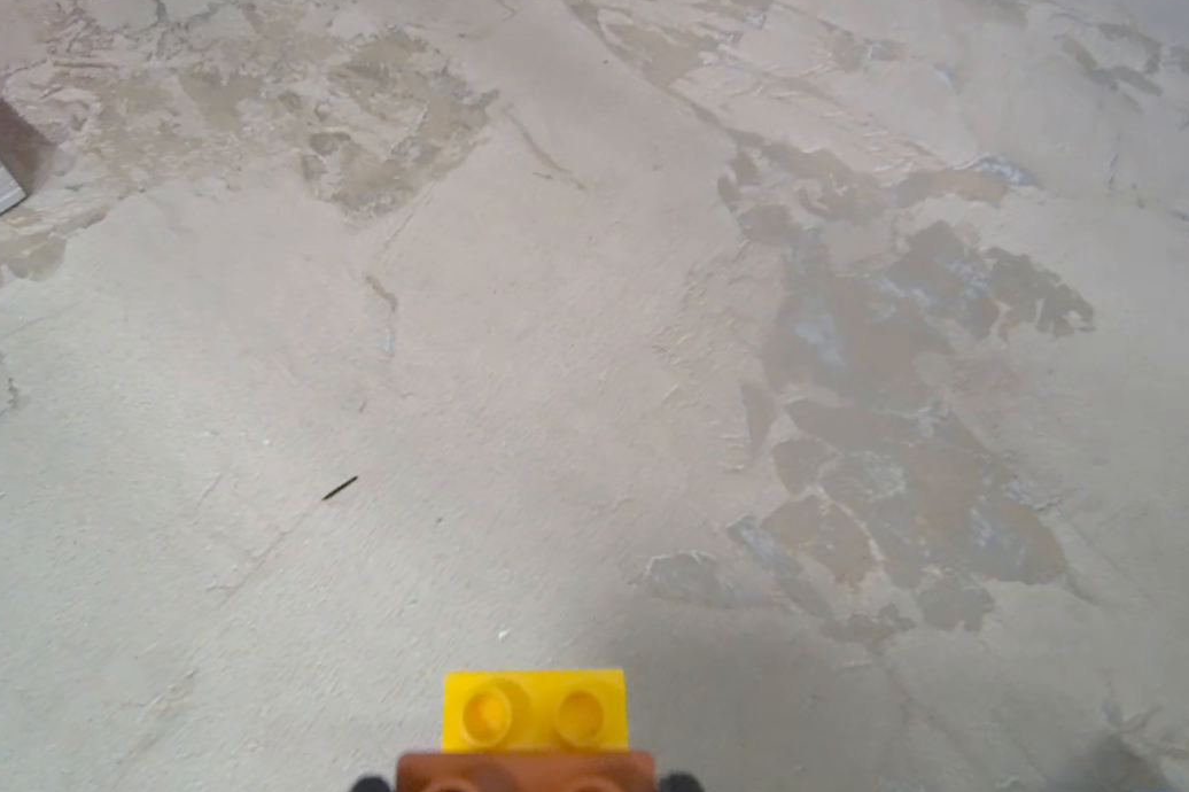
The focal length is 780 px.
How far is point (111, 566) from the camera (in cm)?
22.1
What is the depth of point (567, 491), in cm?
23.1
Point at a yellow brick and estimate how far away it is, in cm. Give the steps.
Pixel: (507, 712)
Endpoints: (445, 714), (626, 710)
Size in pixels = √((626 − 445)² + (714 − 710)²) = 181 px
Physical size ≈ 2.2 cm
Depth = focal length × physical size ÷ size in pixels = 780 × 2.2 ÷ 181 = 9.5 cm
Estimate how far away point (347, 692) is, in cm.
20.5
